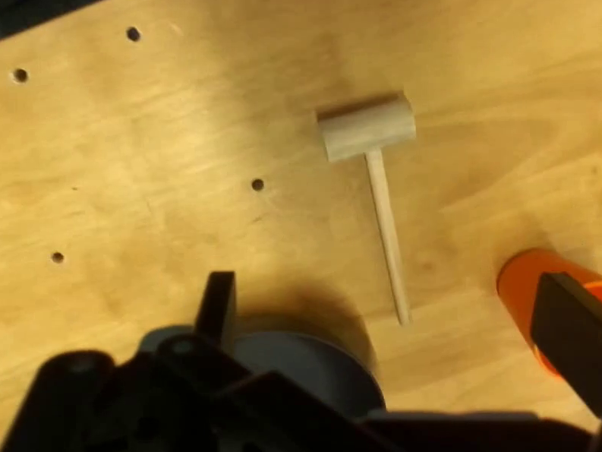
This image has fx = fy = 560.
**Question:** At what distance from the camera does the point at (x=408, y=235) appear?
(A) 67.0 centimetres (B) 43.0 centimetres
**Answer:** B

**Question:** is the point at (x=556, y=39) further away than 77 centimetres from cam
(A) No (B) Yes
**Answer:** A

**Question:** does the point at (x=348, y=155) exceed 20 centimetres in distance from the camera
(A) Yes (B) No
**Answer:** A

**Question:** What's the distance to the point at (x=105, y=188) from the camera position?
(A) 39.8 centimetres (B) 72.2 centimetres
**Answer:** A

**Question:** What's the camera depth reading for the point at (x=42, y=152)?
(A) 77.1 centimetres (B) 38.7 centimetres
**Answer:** B

